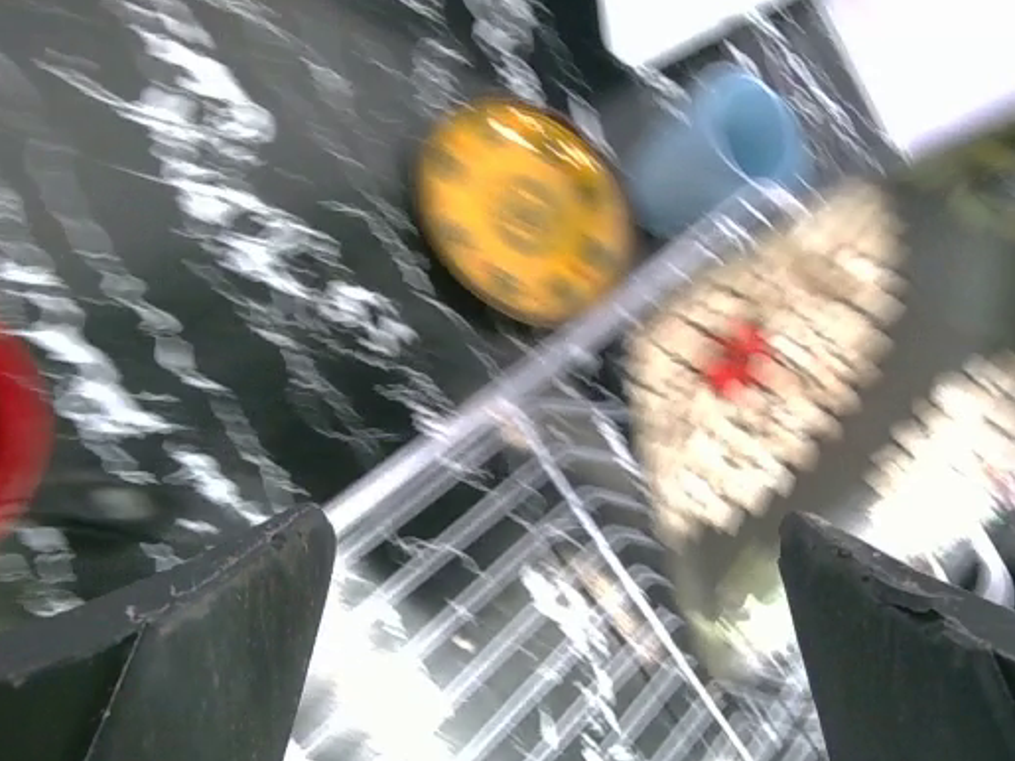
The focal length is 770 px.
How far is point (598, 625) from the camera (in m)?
0.46
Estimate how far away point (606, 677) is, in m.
0.46
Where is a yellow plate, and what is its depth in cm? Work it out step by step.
Location: (519, 204)
Edges: (437, 126), (604, 293)
Apparent span = sqrt((604 - 437)**2 + (293 - 126)**2) = 236 px
Real span ~ 14.6 cm
Depth = focal length * real span / apparent span = 770 * 14.6 / 236 = 47.6 cm
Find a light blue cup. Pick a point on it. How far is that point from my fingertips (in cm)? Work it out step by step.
Where the fingertips would meet: at (558, 523), depth ~ 14.9 cm
Light blue cup: at (690, 188), depth ~ 48.4 cm
Ahead = object depth - fingertip depth = 48.4 - 14.9 = 33.5 cm
Right of the fingertips ~ 7.9 cm
Down from the fingertips ~ -16.8 cm
Total distance = sqrt(ahead**2 + right**2 + down**2) = sqrt(33.5**2 + 7.9**2 + (-16.8)**2) = 38.3 cm
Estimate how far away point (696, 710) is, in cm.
49.2
